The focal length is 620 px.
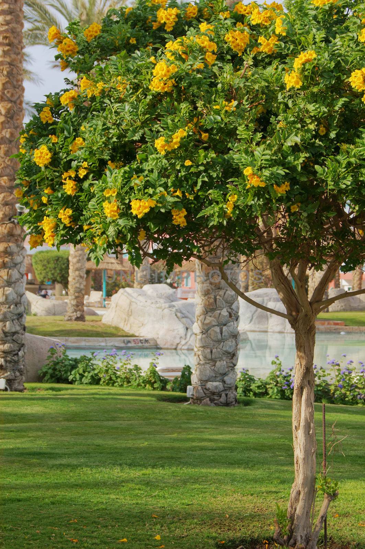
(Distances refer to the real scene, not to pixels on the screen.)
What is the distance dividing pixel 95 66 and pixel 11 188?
7025 mm

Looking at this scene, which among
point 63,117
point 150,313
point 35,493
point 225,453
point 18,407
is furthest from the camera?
point 150,313

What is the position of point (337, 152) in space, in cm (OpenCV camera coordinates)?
(84, -66, 334)

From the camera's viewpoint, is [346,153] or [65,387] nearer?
[346,153]

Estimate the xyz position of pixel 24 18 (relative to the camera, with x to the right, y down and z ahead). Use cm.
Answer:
(-566, -918, 2214)

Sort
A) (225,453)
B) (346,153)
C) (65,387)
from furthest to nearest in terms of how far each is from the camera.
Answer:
(65,387) > (225,453) > (346,153)

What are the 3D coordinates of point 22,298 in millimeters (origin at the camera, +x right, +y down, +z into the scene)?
(-2790, 416, 10766)

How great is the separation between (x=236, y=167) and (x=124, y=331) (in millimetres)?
21822

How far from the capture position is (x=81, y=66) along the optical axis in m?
4.11

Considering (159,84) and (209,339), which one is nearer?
(159,84)

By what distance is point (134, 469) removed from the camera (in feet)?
20.2

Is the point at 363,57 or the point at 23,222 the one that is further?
the point at 23,222

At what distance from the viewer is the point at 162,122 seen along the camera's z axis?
3379 mm

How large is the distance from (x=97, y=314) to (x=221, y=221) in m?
28.5

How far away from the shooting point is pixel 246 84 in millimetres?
3426

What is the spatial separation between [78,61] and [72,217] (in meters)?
1.19

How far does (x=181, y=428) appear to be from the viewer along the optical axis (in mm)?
8344

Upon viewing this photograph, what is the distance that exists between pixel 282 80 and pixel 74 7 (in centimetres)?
2098

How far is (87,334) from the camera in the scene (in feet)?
73.8

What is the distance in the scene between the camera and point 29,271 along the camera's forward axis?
159 ft

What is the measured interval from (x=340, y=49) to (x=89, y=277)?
42132 millimetres

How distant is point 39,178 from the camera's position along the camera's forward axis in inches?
149

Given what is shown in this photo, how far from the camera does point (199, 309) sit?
10523 millimetres
